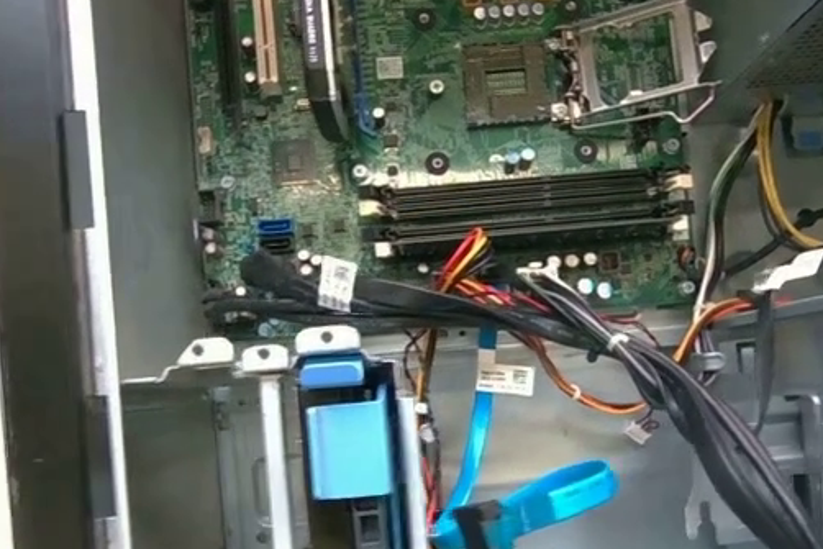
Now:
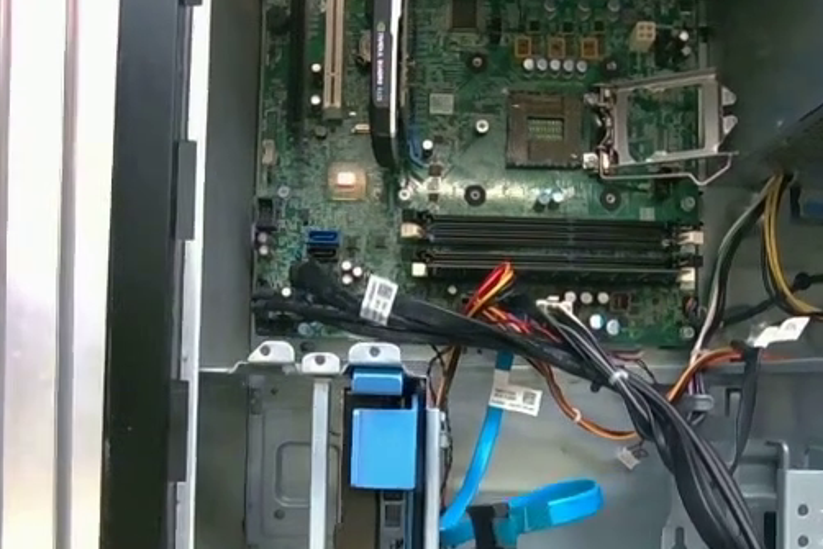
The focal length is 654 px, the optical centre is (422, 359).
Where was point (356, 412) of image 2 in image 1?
[311, 410]
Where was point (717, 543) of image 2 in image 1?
[751, 515]
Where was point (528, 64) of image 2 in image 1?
[479, 13]
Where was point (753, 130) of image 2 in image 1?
[734, 55]
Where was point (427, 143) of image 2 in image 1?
[377, 111]
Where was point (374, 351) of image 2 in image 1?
[326, 337]
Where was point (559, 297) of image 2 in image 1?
[542, 263]
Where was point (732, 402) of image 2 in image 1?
[744, 358]
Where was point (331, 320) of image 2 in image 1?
[289, 314]
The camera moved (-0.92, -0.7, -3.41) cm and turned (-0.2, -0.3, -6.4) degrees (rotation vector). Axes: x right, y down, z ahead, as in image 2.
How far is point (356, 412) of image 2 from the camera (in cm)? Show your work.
Same point in image 1: (311, 410)
Lens distortion: small
Corrected for the turn = (311, 410) rotated by (0.2, 0.3, 6.4) degrees = (310, 395)
Parallax in x = 310 - 356 = -46 px
Pixels from centre = 310 - 422 = -112 px
Depth = (focal length * move right - pixels from centre * move ahead) / parallax = (654 * (-0.92) - (-112) * (-3.41)) / (-46) = (-601.68 - 381.92) / (-46) = -983.6 / (-46) = 21.4 cm
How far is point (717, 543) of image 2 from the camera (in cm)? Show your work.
Same point in image 1: (751, 515)
Lens distortion: small
Corrected for the turn = (751, 515) rotated by (0.2, 0.3, 6.4) degrees = (736, 549)
Parallax in x = 736 - 717 = 19 px
Pixels from centre = 736 - 422 = 314 px
Depth = (focal length * move right - pixels from centre * move ahead) / parallax = (654 * (-0.92) - 314 * (-3.41)) / 19 = (-601.68 - (-1070.74)) / 19 = 469.06 / 19 = 24.7 cm
